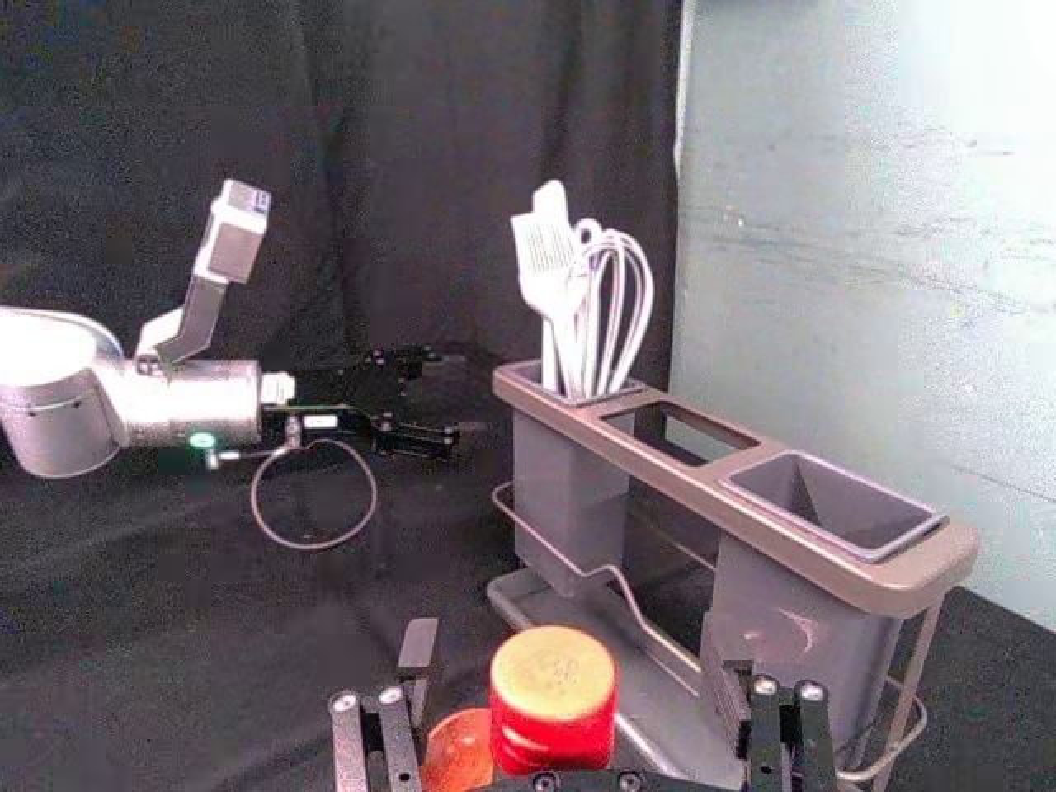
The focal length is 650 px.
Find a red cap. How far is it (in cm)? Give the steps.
Location: (556, 702)
Edges: (489, 701), (617, 701)
Apparent span = 617 - 489 = 128 px
Physical span ~ 2.9 cm
Distance from the camera = focal length * physical span / apparent span = 650 * 2.9 / 128 = 14.7 cm
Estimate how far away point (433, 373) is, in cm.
51.2
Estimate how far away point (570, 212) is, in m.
0.948
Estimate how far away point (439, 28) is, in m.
0.789
